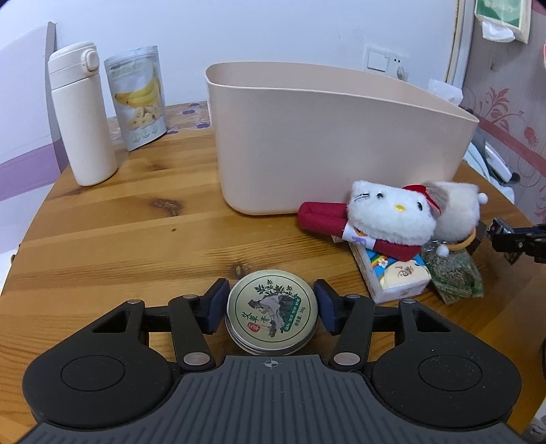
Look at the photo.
The camera is separated from point 445,48 by 0.568 m.
Point 245,310 sits 0.128 m from the camera.
The distance from point 245,310 to point 222,240 is 0.093 m.
Comparing how far point 311,80 and point 81,98 are from the camera, the farther is point 311,80.
Seen from the camera, point 222,240 lies at a depth of 0.211 m.
Given point 239,104 and point 111,215, the farther one from the lens is point 111,215.
